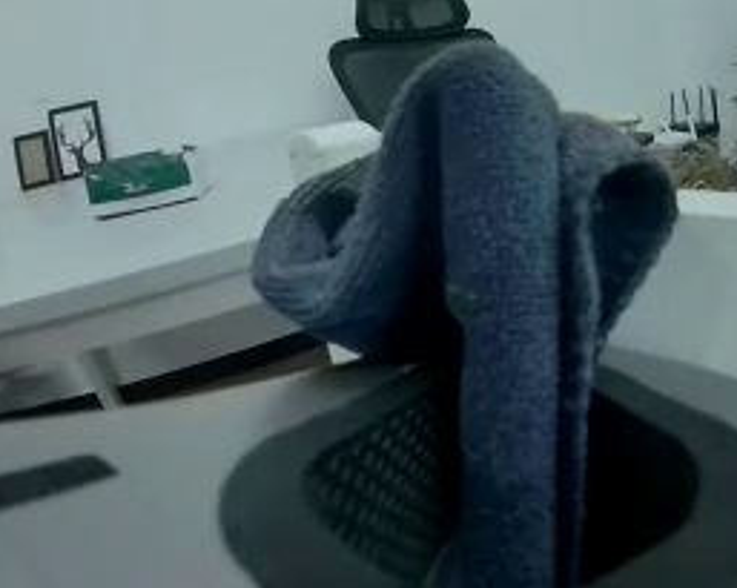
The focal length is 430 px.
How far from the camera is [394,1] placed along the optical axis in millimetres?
1038

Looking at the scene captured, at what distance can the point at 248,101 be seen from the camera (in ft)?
4.060

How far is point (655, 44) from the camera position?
1.413 m

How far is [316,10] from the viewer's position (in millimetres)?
1154

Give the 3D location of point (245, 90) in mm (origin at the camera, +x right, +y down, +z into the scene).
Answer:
(-388, -558, 1221)

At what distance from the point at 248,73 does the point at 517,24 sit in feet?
3.067

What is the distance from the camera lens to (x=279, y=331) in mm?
1566

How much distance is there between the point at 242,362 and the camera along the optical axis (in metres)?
1.553

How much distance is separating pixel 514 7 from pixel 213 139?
3.619ft

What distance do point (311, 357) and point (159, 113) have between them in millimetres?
900

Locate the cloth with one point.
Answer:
(483, 236)

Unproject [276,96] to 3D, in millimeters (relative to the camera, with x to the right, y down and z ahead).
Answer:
(-298, -557, 1244)

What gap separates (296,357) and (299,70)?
93.0 cm

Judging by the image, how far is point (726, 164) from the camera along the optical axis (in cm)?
140.1

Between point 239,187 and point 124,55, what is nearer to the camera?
point 239,187

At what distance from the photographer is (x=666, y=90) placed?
1523 mm
